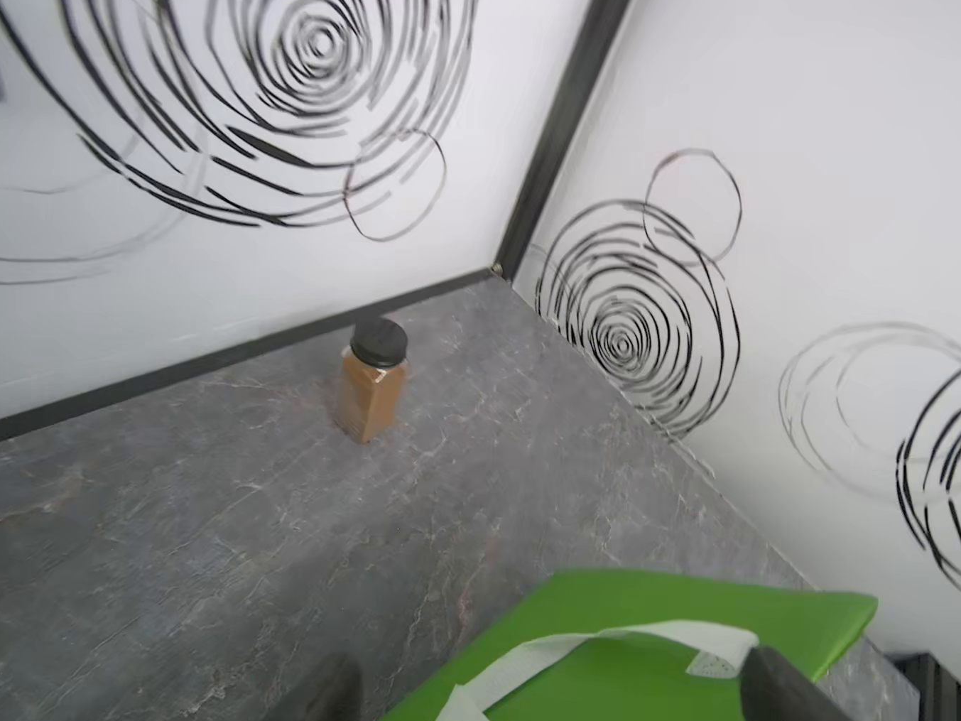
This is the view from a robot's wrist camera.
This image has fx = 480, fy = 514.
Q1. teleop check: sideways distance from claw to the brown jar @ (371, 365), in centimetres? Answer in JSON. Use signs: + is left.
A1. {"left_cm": 14}

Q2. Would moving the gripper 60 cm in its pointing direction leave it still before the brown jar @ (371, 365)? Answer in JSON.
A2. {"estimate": false}

